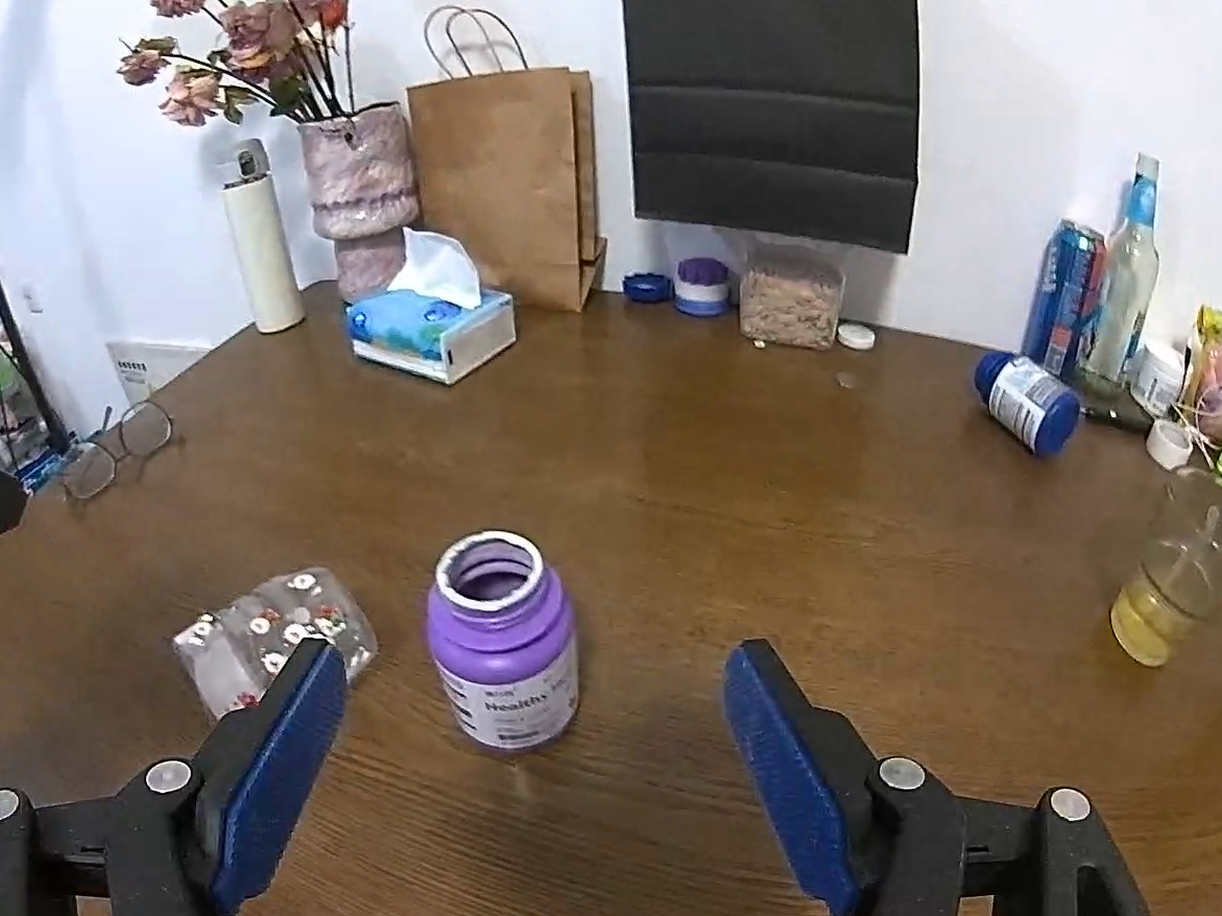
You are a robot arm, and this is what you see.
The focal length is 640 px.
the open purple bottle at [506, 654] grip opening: 2.4 inches
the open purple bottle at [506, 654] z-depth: 9.7 inches
